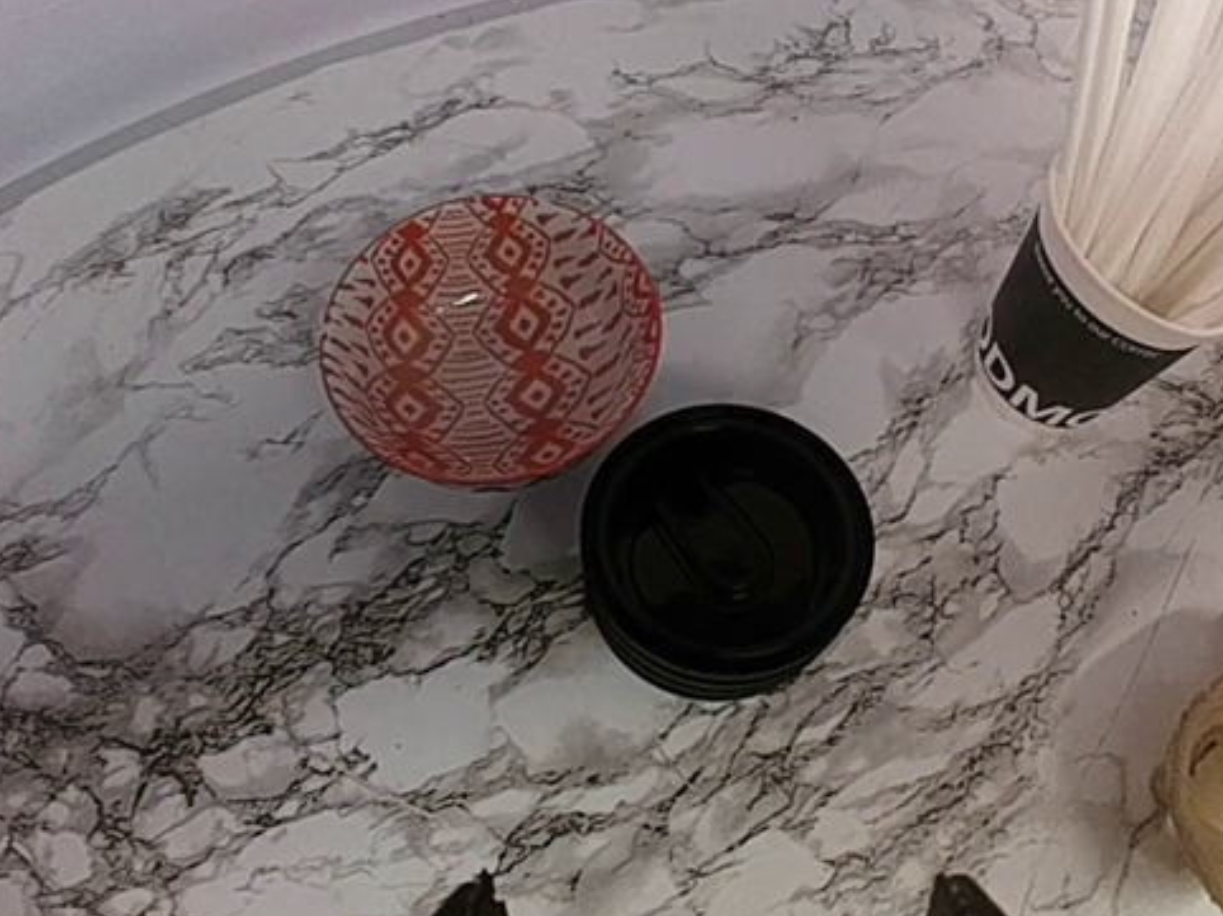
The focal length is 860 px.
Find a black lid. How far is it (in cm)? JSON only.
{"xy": [724, 523], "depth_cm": 27.9}
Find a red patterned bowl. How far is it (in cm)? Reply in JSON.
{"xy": [493, 328], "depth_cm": 32.9}
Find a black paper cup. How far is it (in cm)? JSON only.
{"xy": [1066, 346], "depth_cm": 29.0}
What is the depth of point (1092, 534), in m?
0.338
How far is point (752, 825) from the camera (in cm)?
28.0
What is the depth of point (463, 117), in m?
0.387
